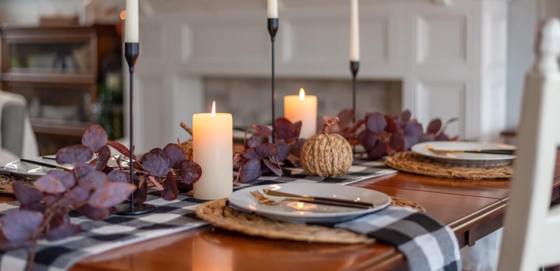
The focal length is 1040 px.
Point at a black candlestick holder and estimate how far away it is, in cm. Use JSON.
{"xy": [131, 205], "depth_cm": 174.2}
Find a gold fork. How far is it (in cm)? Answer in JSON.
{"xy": [316, 201], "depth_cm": 174.9}
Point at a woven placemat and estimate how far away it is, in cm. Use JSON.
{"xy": [280, 227], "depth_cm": 163.4}
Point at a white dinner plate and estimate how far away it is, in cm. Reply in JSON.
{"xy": [310, 209], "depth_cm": 172.1}
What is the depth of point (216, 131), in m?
1.876
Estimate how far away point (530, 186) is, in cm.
144.0
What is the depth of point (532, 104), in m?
1.426
